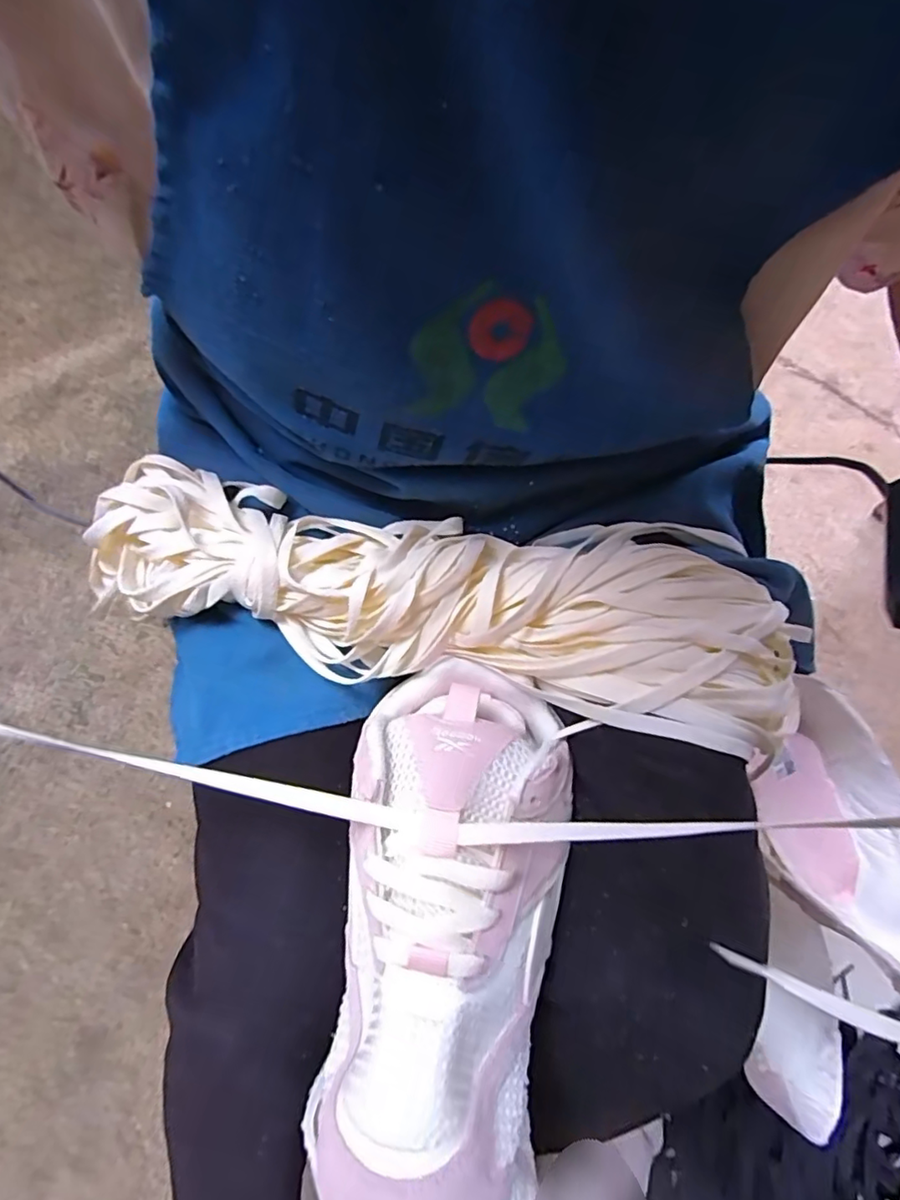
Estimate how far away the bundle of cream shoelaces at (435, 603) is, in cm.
30.7
